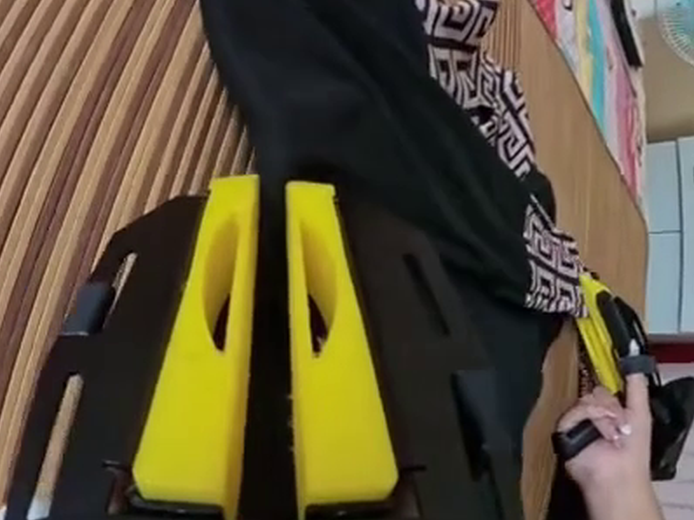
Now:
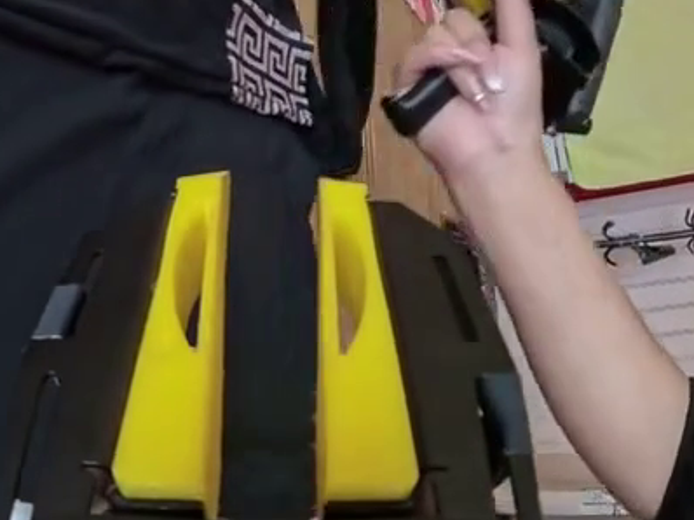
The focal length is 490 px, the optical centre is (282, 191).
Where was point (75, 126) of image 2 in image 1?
hidden
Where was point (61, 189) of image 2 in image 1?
hidden
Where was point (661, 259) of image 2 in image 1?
out of view
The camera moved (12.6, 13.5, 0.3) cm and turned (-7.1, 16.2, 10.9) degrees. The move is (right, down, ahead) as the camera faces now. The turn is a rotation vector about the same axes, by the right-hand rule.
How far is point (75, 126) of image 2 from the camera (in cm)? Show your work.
In image 1: hidden, so can't triangulate
Depth ≈ 27.9 cm
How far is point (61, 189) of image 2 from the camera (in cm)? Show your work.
In image 1: hidden, so can't triangulate
Depth ≈ 26.5 cm
